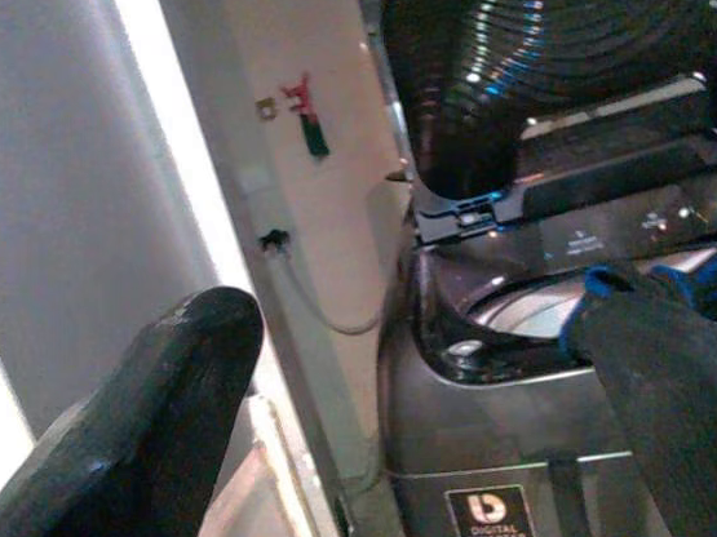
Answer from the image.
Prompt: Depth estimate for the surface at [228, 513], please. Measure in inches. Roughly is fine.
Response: Approximately 10 inches.

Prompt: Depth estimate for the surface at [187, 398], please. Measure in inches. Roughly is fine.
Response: Approximately 3 inches.

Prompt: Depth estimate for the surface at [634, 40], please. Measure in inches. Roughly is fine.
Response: Approximately 21 inches.

